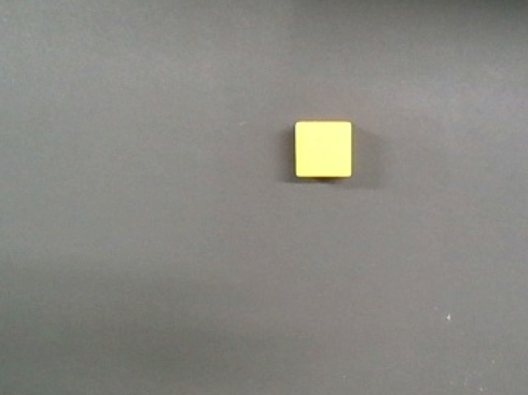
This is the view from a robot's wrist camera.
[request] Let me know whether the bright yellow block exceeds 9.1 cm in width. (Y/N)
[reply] N
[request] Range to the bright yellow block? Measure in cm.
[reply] 52.0
